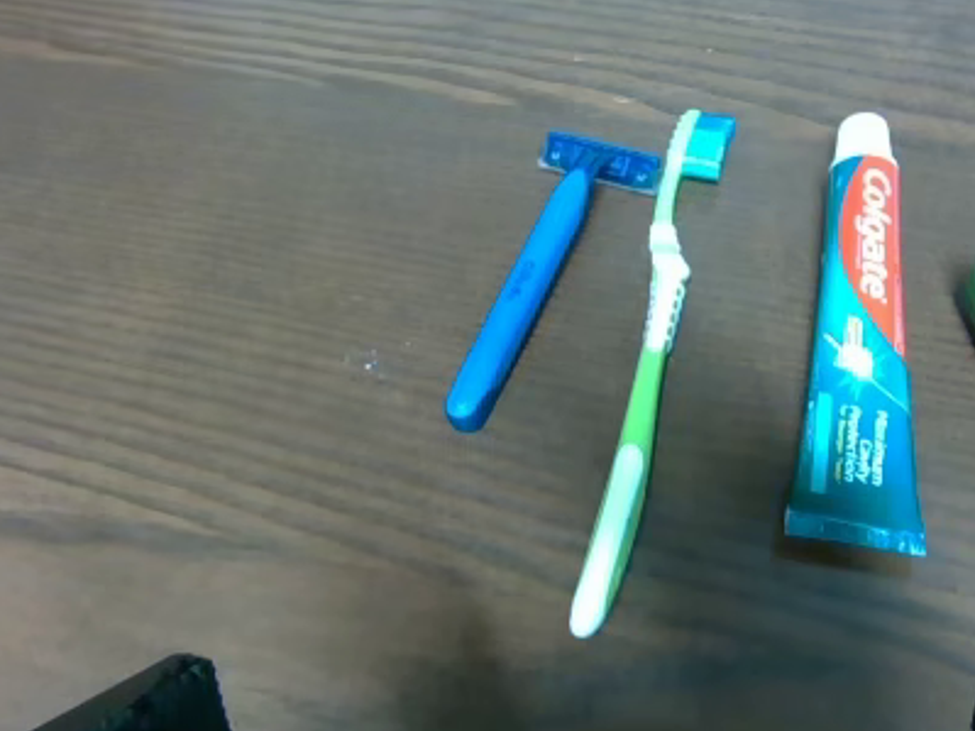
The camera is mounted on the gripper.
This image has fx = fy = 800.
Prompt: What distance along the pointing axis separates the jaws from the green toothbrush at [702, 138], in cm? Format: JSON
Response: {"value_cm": 20.8}

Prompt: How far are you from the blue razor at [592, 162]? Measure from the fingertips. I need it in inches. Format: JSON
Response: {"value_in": 8.1}

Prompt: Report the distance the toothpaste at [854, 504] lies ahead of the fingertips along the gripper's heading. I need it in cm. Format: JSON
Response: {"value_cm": 9.5}

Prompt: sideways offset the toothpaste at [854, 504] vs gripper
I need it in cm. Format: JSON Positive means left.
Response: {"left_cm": -6.8}

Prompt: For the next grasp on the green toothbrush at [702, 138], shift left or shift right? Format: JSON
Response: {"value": "right"}

